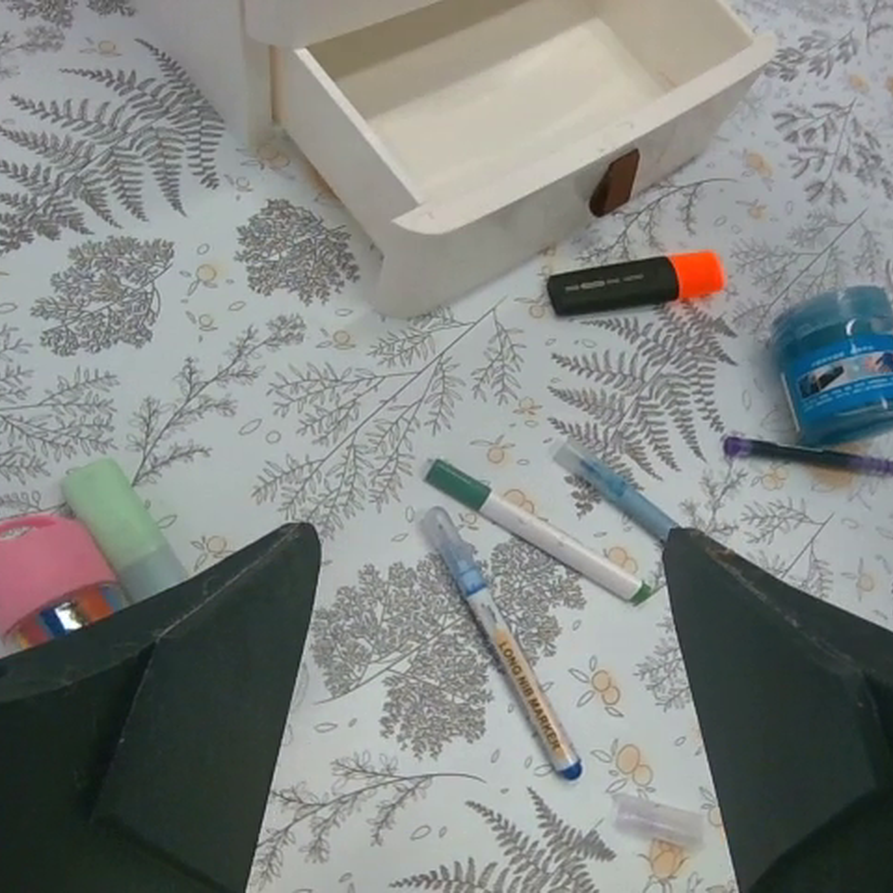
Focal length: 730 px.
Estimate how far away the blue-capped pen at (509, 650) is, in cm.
32.3
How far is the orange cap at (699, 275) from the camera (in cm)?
43.1
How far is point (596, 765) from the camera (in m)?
0.332
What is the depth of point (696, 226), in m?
0.451
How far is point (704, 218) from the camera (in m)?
0.455
